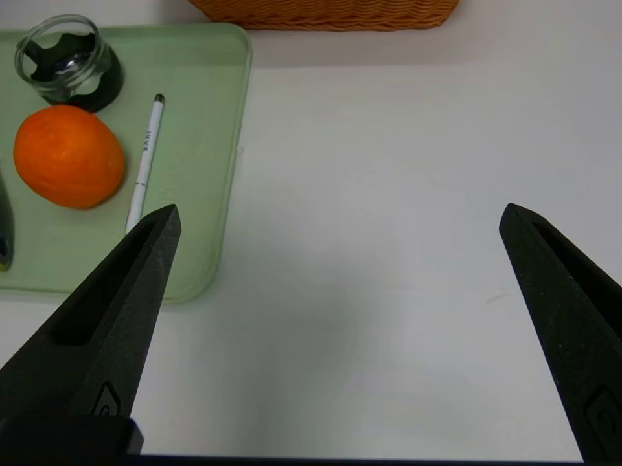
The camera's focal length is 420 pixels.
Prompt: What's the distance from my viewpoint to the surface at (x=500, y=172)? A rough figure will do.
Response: Maybe 13 in.

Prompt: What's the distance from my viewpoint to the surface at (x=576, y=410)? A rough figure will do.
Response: Maybe 3 in.

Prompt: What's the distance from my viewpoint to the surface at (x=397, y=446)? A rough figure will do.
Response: Maybe 10 in.

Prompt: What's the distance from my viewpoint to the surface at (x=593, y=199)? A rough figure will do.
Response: Maybe 12 in.

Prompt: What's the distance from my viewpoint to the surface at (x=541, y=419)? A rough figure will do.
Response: Maybe 10 in.

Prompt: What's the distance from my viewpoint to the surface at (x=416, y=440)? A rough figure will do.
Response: Maybe 10 in.

